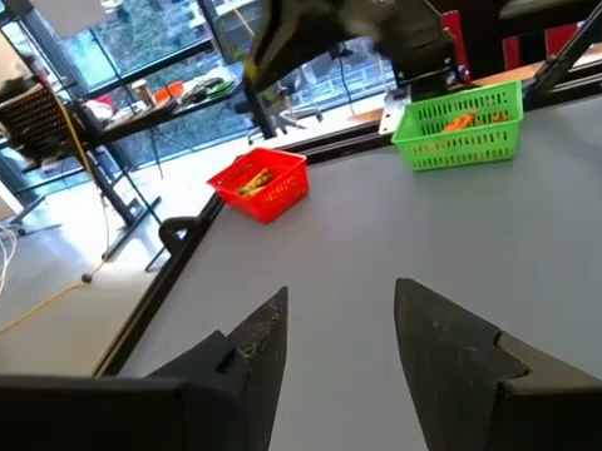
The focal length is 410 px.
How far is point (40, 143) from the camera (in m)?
2.20
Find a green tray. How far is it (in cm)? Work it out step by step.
Position in the image: (483, 143)
Endpoints: (394, 136), (522, 118)
Span in pixels = sqrt((522 - 394)**2 + (136 - 118)**2) = 129 px
True span ~ 15.5 cm
Distance = focal length * true span / span in pixels = 410 * 15.5 / 129 = 49.3 cm
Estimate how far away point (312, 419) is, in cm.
32.0
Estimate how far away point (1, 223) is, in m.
3.80
